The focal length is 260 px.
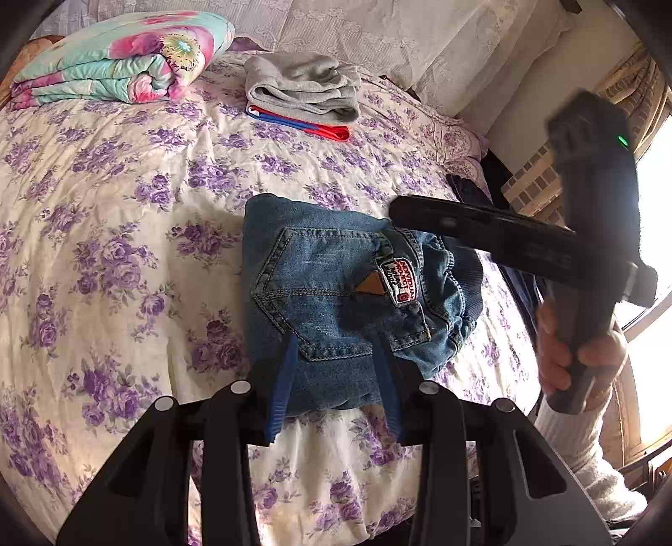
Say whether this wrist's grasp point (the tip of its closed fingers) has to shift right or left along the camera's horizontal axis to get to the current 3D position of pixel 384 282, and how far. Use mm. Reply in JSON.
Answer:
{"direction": "right", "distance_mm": 39}

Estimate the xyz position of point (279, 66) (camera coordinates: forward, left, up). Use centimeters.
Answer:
(37.6, 10.8, 41.1)

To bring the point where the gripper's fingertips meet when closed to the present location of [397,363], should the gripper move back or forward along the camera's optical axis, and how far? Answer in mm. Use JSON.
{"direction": "back", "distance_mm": 37}

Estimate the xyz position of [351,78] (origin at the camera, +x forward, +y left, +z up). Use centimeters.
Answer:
(40.0, -3.5, 38.9)

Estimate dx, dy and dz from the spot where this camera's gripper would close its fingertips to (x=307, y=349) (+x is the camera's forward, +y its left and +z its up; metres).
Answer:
(0.027, 0.017, -0.011)

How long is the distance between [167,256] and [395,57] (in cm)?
80.3

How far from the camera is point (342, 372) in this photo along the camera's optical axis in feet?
0.518

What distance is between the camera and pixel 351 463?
0.525 ft

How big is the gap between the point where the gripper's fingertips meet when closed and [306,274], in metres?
0.069

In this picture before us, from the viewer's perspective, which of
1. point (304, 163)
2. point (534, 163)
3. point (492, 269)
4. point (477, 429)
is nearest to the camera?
point (477, 429)

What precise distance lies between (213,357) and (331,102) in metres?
0.459

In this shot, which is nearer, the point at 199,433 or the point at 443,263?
the point at 199,433

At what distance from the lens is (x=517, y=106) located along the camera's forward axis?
2.291 ft

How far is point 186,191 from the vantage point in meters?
0.223

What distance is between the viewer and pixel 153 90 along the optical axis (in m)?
0.240

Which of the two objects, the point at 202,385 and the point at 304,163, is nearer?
the point at 202,385

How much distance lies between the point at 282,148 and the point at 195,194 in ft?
0.577

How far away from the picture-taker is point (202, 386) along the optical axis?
0.485 feet

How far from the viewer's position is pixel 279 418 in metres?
0.076

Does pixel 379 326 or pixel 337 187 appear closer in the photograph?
pixel 379 326

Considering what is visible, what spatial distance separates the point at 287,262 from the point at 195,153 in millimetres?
205

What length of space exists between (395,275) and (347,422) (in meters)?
0.124

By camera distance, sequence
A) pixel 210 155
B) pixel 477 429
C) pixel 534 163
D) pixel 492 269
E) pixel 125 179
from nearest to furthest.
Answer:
pixel 477 429
pixel 125 179
pixel 210 155
pixel 492 269
pixel 534 163

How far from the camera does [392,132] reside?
0.624m

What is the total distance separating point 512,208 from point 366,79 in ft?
2.195

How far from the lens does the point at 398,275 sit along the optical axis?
0.203 m

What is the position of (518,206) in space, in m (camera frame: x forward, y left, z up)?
(0.704, -0.639, 0.241)
